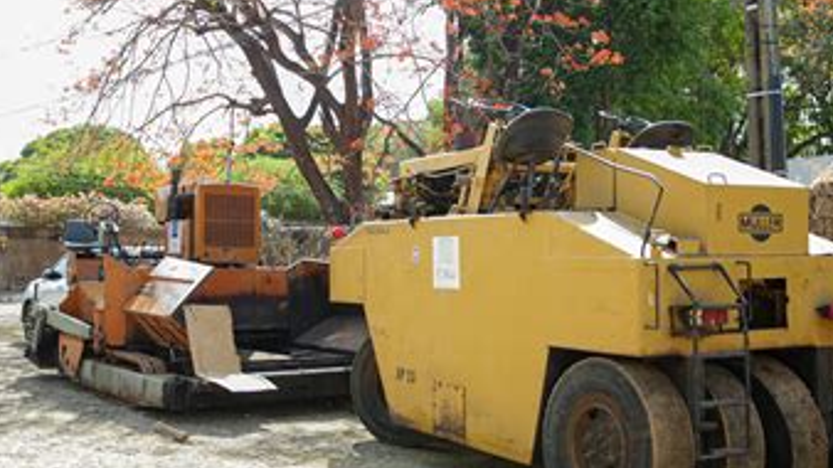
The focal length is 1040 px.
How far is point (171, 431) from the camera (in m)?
8.277
